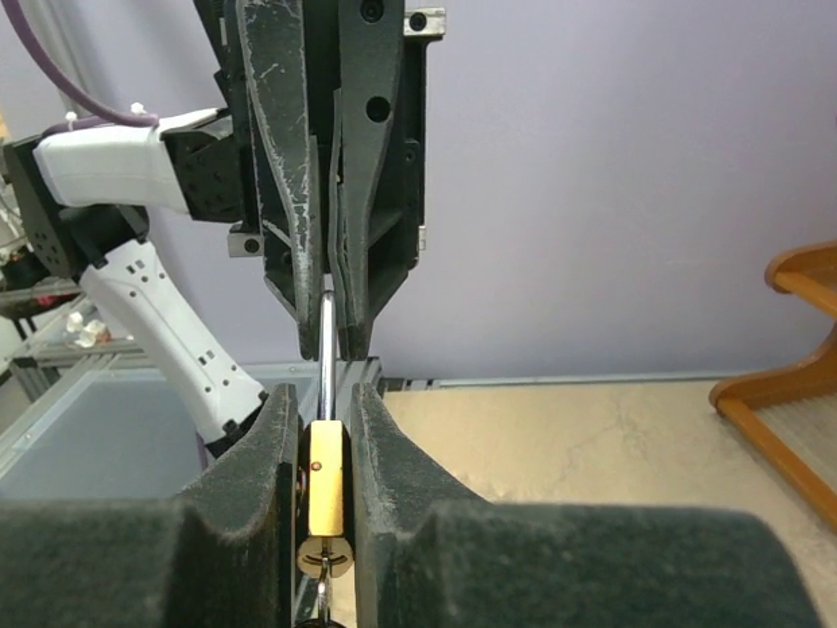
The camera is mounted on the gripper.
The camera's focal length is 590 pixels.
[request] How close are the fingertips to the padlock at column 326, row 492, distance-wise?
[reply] 3 centimetres
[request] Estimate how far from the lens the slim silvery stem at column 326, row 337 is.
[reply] 16 centimetres
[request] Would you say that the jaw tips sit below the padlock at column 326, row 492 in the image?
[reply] no
